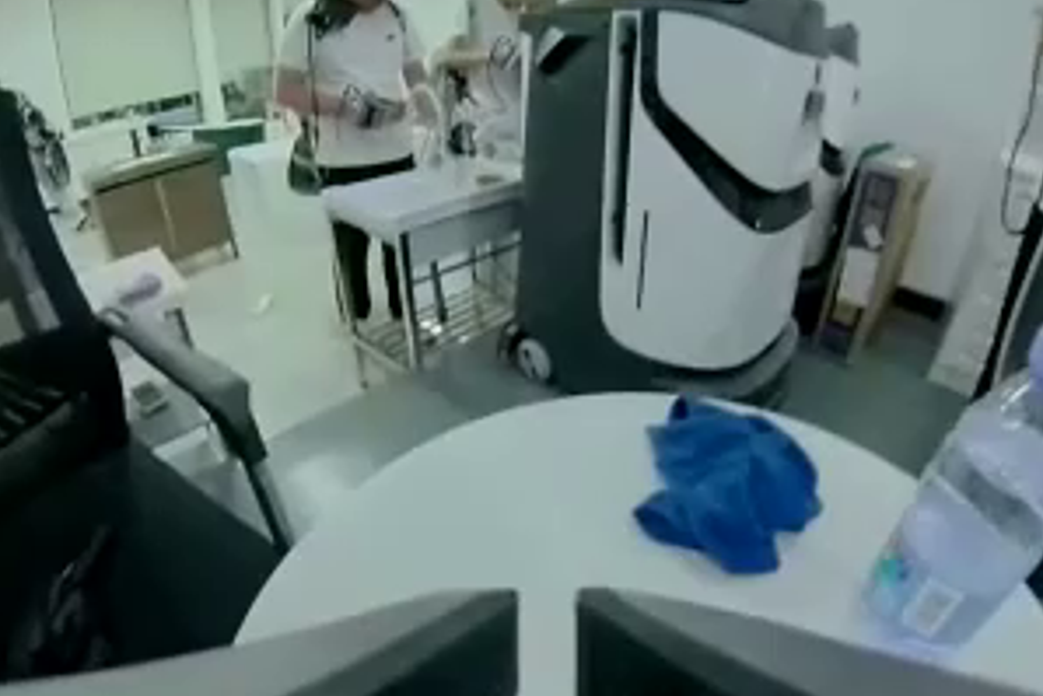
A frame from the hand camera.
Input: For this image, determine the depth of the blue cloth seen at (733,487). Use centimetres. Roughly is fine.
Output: 30 centimetres
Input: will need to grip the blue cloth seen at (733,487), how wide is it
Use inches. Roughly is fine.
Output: 4 inches
